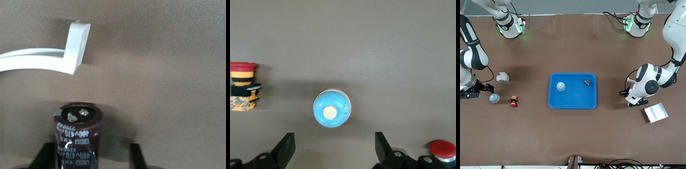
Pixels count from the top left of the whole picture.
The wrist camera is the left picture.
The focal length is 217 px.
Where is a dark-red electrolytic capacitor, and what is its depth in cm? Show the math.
Pixel: (78, 152)
Endpoints: (56, 152), (98, 154)
Apparent size = √((98 − 56)² + (154 − 152)²) = 42 px
Actual size ≈ 2.5 cm
Depth = focal length × actual size / apparent size = 217 × 2.5 / 42 = 12.9 cm
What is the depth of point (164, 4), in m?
0.121
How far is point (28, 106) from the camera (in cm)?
14.7
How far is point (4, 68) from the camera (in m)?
0.112
